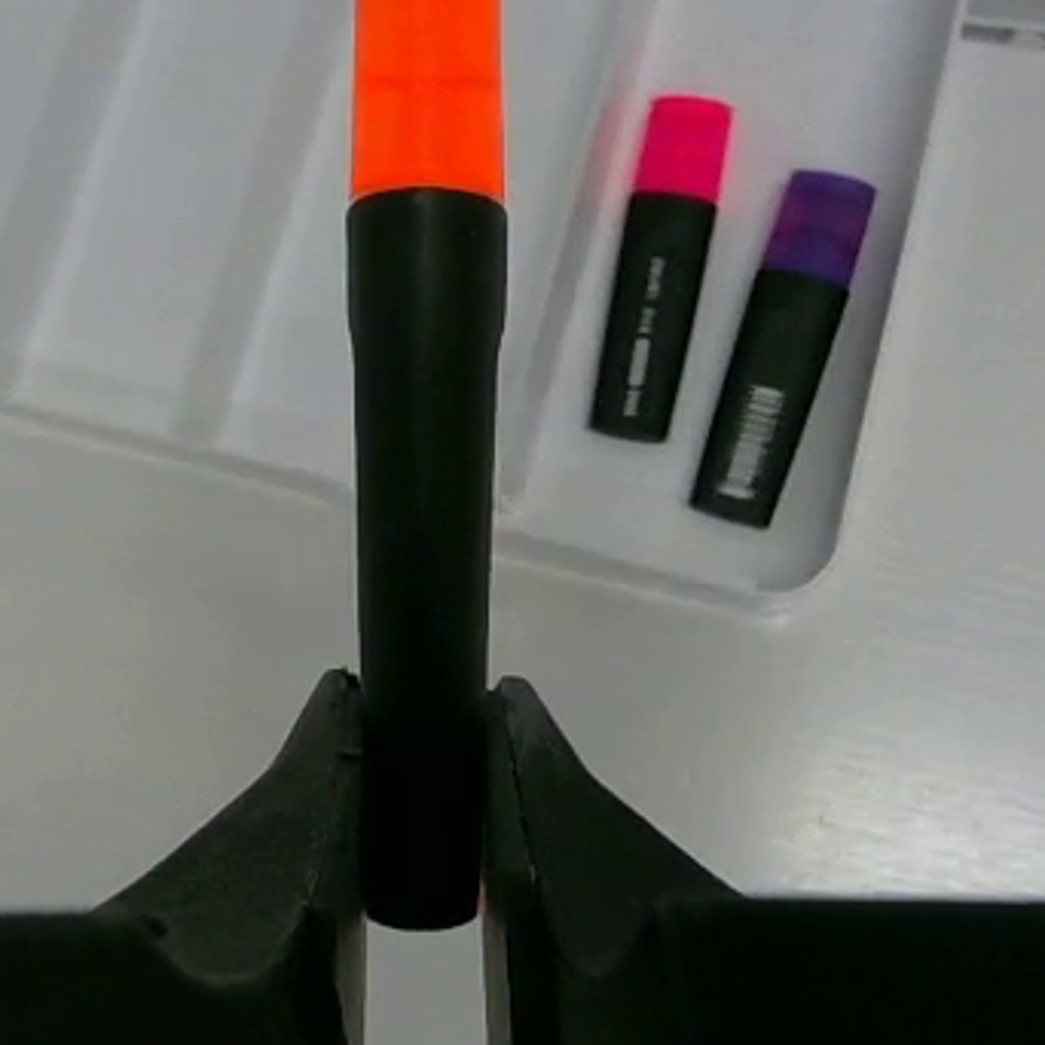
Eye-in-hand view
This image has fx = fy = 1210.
What would the purple-capped black highlighter measure tip to tip?
[A] 10.5 centimetres
[B] 38.3 centimetres
[C] 16.2 centimetres
[D] 24.9 centimetres
Answer: A
distance from camera to the purple-capped black highlighter?
[A] 53.8 centimetres
[B] 22.1 centimetres
[C] 84.0 centimetres
[D] 34.5 centimetres
Answer: D
Give your best guess for how wide the purple-capped black highlighter is.
[A] 2.6 centimetres
[B] 8.0 centimetres
[C] 4.6 centimetres
[D] 14.1 centimetres
Answer: A
